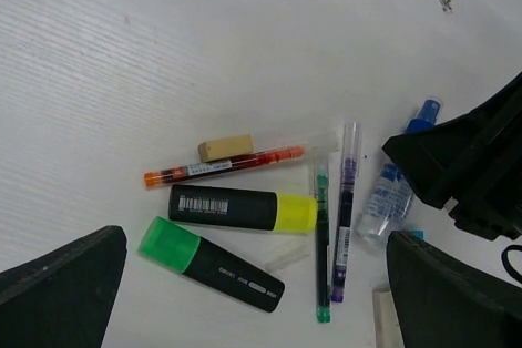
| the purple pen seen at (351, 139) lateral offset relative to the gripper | Right by 7.0 centimetres |
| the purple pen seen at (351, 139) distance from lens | 34.6 centimetres |
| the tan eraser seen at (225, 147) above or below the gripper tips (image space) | Above |
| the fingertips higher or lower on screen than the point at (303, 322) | Higher |
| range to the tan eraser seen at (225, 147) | 28.6 centimetres |
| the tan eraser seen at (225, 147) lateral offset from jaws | Left by 2.4 centimetres |
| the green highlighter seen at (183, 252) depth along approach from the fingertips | 6.2 centimetres |
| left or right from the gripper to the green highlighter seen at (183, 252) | Left |
